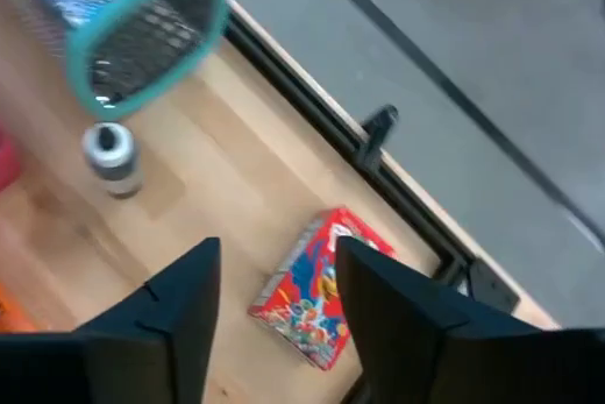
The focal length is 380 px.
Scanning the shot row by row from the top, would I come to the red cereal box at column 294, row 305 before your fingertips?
No.
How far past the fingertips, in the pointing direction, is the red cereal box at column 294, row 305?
Around 154 mm forward.
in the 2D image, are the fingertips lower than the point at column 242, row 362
No.
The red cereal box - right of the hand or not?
Yes
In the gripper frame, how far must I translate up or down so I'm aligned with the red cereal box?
Jog 135 mm down.
